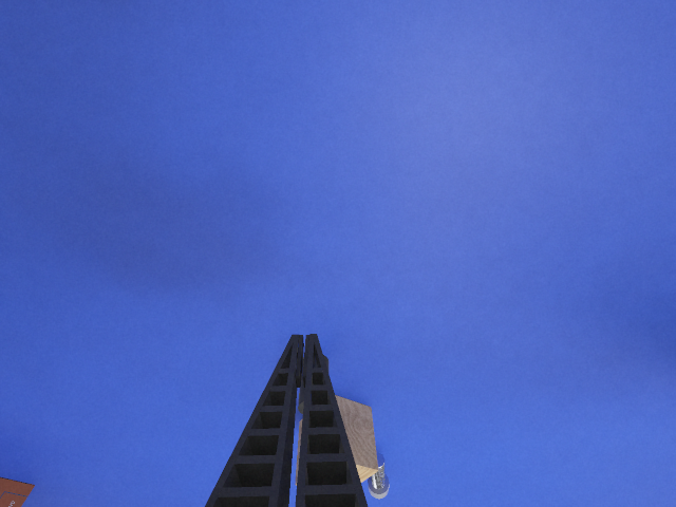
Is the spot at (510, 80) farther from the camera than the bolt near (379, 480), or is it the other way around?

The bolt near (379, 480)

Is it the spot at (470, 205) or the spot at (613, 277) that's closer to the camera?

The spot at (470, 205)

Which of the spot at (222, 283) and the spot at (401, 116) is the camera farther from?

The spot at (222, 283)

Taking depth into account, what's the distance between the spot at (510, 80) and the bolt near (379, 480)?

29.6 cm

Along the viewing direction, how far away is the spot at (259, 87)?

11.8 cm

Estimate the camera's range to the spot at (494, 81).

11.9 cm

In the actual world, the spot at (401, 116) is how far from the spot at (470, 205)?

5.1 cm

